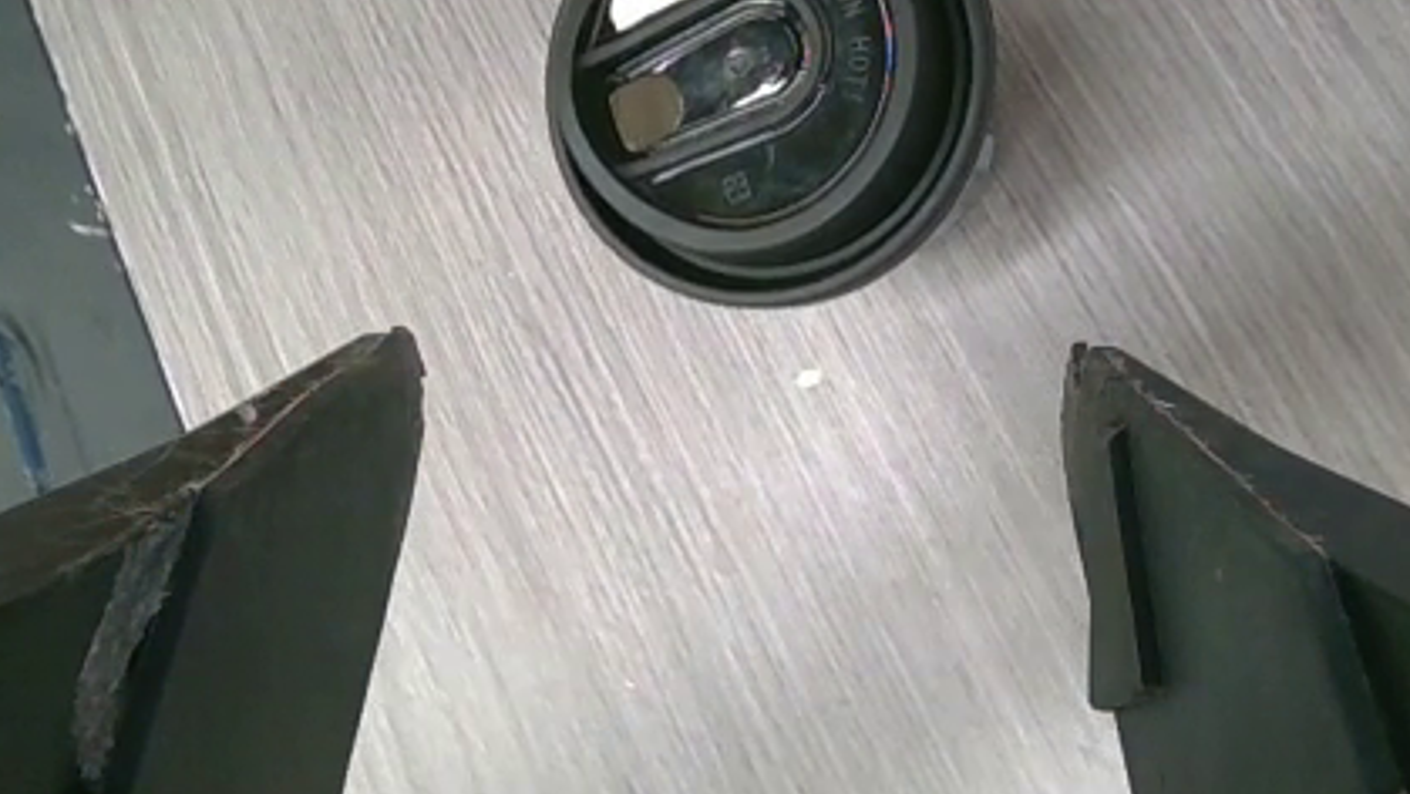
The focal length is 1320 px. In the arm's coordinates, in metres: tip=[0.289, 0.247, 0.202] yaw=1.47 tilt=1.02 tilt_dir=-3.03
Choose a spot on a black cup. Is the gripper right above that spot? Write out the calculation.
Black cup: at (775, 48)
Where the gripper would land: (989, 368)
Error right in the image ≈ -0.022 m
Error up in the image ≈ 0.059 m
Image right, in the arm's axes = (cos(yaw), sin(yaw)) = (cos(1.47), sin(1.47)) = (0.101, 0.995)
Image up, in the arm's axes = (-sin(yaw), cos(yaw)) = (-0.995, 0.101)
Move = error right × image right + error up × image up = -0.022 × (0.101, 0.995) + 0.059 × (-0.995, 0.101) = (-0.061, -0.016) m
Goal = tip + move = (0.289, 0.247) + (-0.061, -0.016) = (0.228, 0.231) m
Distance to move = √((-0.061)² + (-0.016)²) = 0.063 m
Lined up (within 0.02 m)? 0.063 ≥ 0.02, so no
